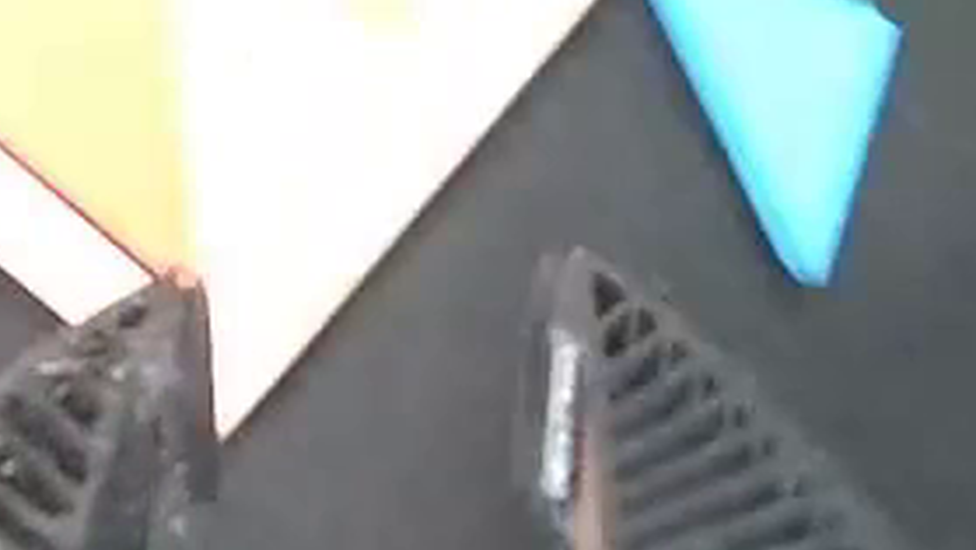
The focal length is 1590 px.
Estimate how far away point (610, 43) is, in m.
0.204
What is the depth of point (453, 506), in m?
0.201
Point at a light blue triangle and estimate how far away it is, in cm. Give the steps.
Pixel: (785, 82)
Endpoints: (706, 124), (897, 28)
Apparent span = sqrt((897 - 706)**2 + (124 - 28)**2) = 214 px
Real span ~ 2.7 cm
Depth = focal length * real span / apparent span = 1590 * 2.7 / 214 = 20.1 cm
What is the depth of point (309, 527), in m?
0.199
